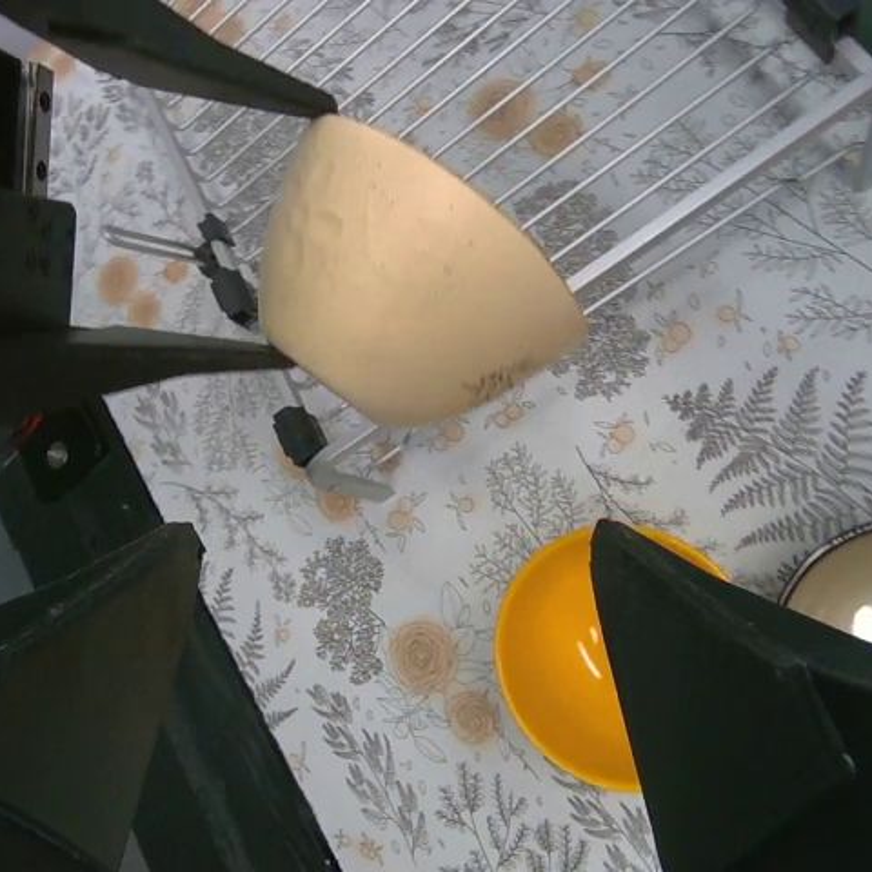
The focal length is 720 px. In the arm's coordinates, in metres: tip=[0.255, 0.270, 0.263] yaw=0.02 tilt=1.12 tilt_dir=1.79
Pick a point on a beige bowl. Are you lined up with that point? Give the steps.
Beige bowl: at (402, 289)
Where the gripper would land if lowered straight down: (561, 567)
Gap right in the picture ≈ -0.010 m
Gap up in the picture ≈ 0.067 m
Picture right, in the arm's axes = (cos(yaw), sin(yaw)) = (cos(0.02), sin(0.02)) = (1.000, 0.020)
Picture up, in the arm's axes = (-sin(yaw), cos(yaw)) = (-0.020, 1.000)
Move = gap right · picture right + gap up · picture up = -0.010 · (1.000, 0.020) + 0.067 · (-0.020, 1.000) = (-0.011, 0.067) m
Target = tip + move = (0.255, 0.270) + (-0.011, 0.067) = (0.244, 0.337) m
Length of the move = √((-0.011)² + 0.067²) = 0.068 m
Lined up (within 0.02 m)? 0.068 ≥ 0.02, so no
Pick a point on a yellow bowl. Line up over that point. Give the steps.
Yellow bowl: at (554, 676)
Where the gripper would land if lowered straight down: (561, 567)
Gap right in the picture ≈ -0.009 m
Gap up in the picture ≈ -0.052 m
Picture right, in the arm's axes = (cos(yaw), sin(yaw)) = (cos(0.02), sin(0.02)) = (1.000, 0.020)
Picture up, in the arm's axes = (-sin(yaw), cos(yaw)) = (-0.020, 1.000)
Move = gap right · picture right + gap up · picture up = -0.009 · (1.000, 0.020) + (-0.052) · (-0.020, 1.000) = (-0.008, -0.052) m
Target = tip + move = (0.255, 0.270) + (-0.008, -0.052) = (0.247, 0.218) m
Length of the move = √((-0.008)² + (-0.052)²) = 0.053 m
Lined up before moving (within 0.02 m)? 0.053 ≥ 0.02, so no
